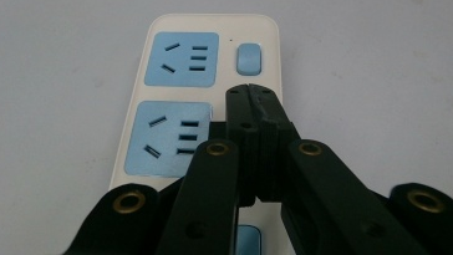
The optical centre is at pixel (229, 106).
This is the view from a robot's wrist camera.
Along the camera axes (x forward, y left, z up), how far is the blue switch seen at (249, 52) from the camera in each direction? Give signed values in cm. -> [13.5, -1.0, 2.7]
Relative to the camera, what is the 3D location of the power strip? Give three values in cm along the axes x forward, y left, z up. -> [13.8, 0.9, 2.7]
